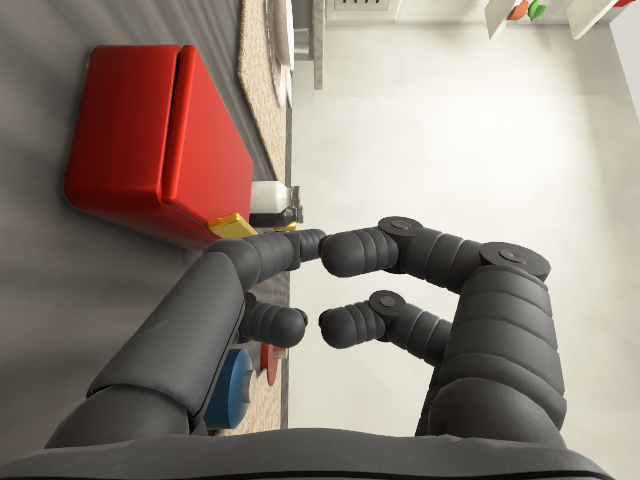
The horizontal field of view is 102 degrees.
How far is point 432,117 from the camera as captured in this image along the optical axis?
1.72 m

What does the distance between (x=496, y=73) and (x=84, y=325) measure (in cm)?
244.4

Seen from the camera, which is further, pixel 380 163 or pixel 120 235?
pixel 380 163

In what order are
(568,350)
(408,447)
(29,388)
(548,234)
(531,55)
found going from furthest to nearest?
(531,55), (548,234), (568,350), (29,388), (408,447)

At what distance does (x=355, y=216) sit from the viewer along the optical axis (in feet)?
5.17

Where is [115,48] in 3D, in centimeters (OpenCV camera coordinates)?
(-10.1, -9.5, 12.9)

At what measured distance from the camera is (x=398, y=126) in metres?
1.71

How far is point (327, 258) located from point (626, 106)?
2787 mm

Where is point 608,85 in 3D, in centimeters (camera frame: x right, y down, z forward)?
(197.0, -105.5, 178.0)

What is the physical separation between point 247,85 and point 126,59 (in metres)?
0.30

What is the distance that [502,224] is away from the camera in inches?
61.82

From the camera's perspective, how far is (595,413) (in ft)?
4.46

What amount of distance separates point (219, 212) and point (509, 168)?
1.99 meters

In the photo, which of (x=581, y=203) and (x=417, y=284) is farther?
(x=581, y=203)

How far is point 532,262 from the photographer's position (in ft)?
0.24

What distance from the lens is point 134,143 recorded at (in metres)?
0.12

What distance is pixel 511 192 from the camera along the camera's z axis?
1.61 metres

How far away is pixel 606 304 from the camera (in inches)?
58.04

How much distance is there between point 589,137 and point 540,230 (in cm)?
75.8

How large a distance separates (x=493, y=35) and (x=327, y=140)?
1223 millimetres

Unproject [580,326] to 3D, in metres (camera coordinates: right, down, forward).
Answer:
(1.448, 0.481, 1.449)

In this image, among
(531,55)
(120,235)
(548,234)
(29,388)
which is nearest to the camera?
(29,388)
